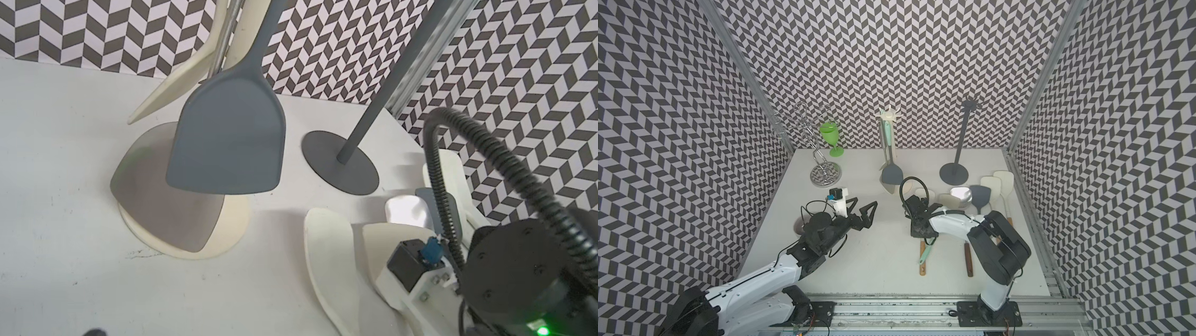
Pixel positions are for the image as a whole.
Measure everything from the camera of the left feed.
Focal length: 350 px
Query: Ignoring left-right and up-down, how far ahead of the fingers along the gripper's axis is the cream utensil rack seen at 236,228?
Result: About 24.0 cm
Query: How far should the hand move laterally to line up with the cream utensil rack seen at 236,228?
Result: Left by 2.9 cm
